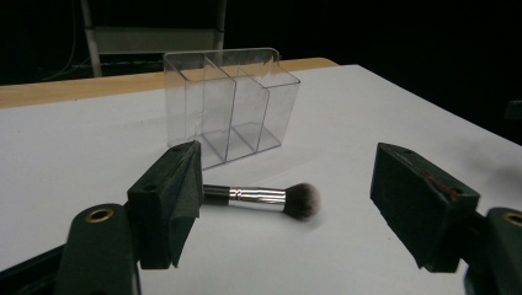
<question>Find the true width of the chrome ferrule. Use cm. Number only.</question>
<answer>1.9</answer>
<question>What's the physical length of the chrome ferrule in cm? Number only.</question>
<answer>5.1</answer>
<question>Please report the distance between the lens and the makeup brush. Use cm. Number only.</question>
<answer>24.1</answer>
<question>Find the distance between the chrome ferrule and the camera. Use cm. Number only.</question>
<answer>24.0</answer>
<question>Would you mind estimating how wide the organizer is in cm? Number only.</question>
<answer>13.1</answer>
